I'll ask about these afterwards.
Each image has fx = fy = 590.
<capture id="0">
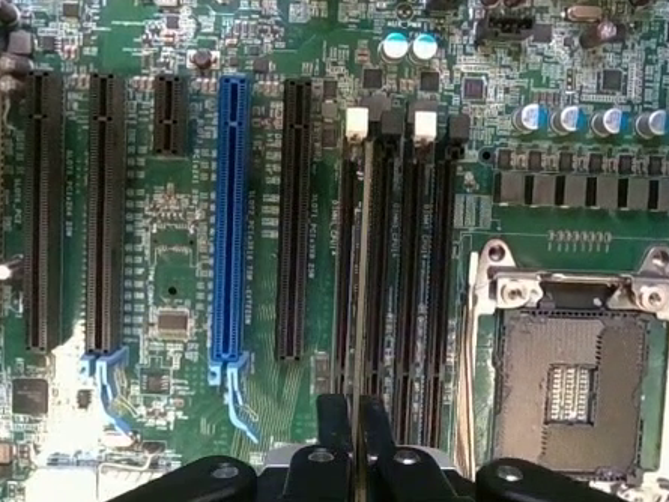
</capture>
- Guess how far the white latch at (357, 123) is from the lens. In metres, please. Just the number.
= 0.177
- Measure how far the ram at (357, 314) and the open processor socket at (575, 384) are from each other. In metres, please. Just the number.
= 0.078
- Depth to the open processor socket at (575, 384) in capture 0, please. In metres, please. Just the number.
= 0.205
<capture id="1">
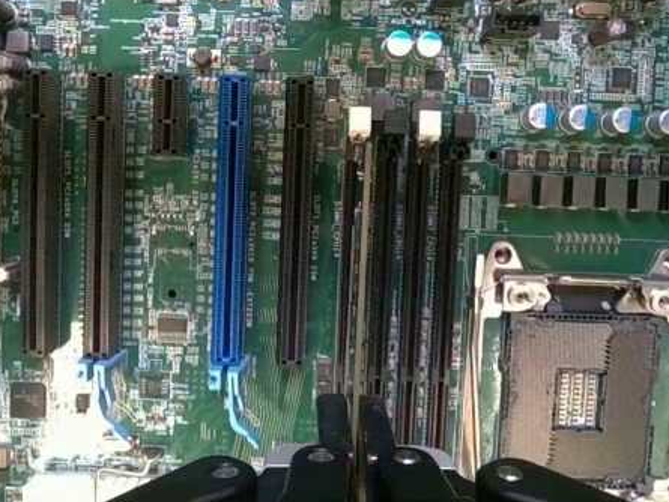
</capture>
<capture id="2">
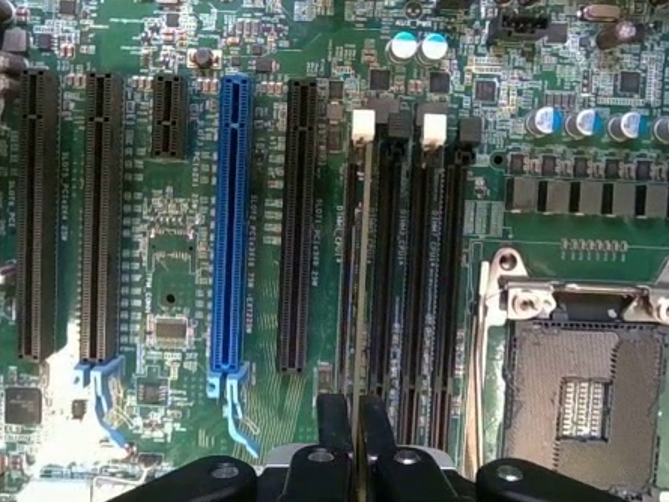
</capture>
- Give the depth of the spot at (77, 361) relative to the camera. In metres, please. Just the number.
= 0.190
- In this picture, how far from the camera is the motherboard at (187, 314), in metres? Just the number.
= 0.190
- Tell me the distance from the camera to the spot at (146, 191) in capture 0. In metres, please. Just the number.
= 0.193
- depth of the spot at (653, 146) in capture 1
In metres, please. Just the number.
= 0.196
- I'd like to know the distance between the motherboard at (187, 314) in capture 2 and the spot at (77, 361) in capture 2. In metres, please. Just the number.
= 0.039
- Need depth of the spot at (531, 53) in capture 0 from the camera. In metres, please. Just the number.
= 0.196
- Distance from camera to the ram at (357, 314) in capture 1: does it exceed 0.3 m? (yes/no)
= No
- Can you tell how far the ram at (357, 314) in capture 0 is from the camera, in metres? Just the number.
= 0.196
